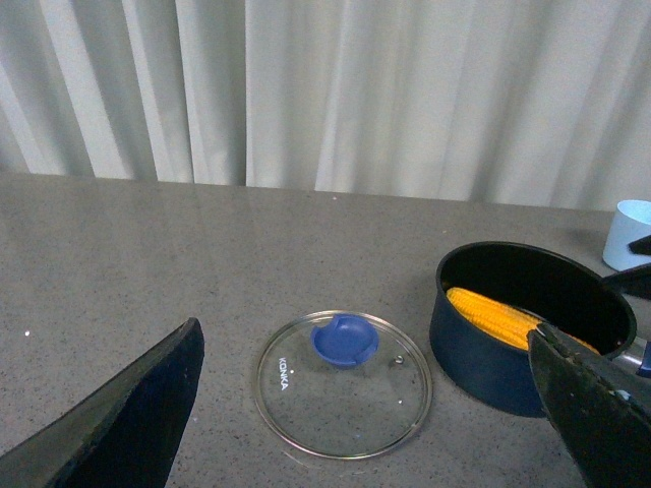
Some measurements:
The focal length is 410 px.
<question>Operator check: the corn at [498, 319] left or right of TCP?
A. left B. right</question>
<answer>B</answer>
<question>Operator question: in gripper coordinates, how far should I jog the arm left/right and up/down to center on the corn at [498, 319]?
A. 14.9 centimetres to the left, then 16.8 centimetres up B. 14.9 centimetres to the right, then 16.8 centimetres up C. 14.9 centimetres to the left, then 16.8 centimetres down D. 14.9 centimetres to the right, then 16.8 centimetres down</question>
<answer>D</answer>
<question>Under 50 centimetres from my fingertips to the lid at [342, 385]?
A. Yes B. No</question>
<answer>A</answer>
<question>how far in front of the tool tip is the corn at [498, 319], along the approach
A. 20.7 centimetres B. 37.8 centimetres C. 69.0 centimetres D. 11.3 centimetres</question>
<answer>A</answer>
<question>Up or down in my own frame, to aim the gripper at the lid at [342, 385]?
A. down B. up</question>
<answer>A</answer>
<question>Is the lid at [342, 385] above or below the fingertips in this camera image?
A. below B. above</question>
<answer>A</answer>
